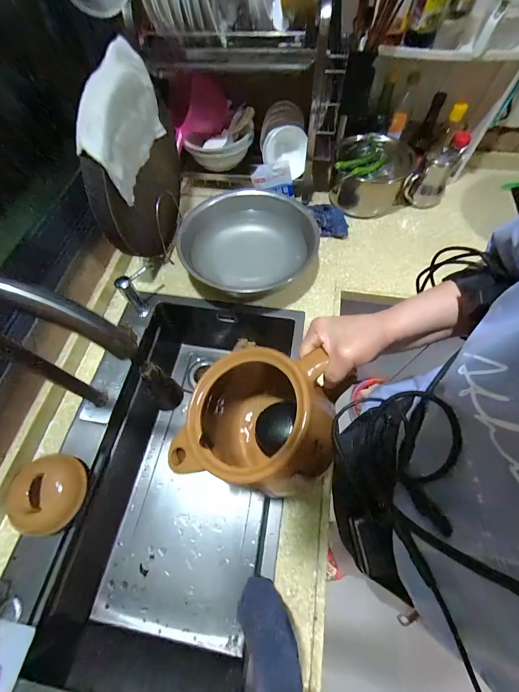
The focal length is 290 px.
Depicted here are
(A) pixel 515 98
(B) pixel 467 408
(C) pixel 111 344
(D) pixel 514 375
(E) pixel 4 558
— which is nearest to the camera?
(D) pixel 514 375

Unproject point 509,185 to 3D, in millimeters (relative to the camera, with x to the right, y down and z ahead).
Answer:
(759, -486, 868)

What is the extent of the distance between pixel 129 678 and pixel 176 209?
97.7cm

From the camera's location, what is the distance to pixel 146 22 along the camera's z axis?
56.7 centimetres

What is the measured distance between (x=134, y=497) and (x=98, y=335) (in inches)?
23.38

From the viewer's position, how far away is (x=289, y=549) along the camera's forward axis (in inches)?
19.20

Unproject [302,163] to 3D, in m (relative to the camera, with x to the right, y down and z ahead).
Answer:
(0.132, -0.554, 0.868)

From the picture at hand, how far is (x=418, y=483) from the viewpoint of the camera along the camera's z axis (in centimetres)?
25.6

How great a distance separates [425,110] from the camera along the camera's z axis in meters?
0.742

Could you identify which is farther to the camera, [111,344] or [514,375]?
[111,344]

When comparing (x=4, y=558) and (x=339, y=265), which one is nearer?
(x=4, y=558)

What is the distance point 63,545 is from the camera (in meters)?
0.538

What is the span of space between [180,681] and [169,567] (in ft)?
0.637

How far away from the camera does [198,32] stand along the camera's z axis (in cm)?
56.1

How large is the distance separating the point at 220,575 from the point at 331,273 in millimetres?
769

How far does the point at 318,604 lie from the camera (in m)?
0.456

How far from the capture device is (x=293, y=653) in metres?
0.343

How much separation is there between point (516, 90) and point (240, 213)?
70.5cm

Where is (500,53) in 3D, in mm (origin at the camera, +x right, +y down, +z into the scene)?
(529, -641, 626)

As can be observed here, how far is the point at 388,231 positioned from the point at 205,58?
0.589 m

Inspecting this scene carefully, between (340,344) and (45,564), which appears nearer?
(340,344)

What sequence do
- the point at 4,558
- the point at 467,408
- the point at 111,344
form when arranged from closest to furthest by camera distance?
the point at 467,408 < the point at 111,344 < the point at 4,558

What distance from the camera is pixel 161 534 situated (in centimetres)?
67.6
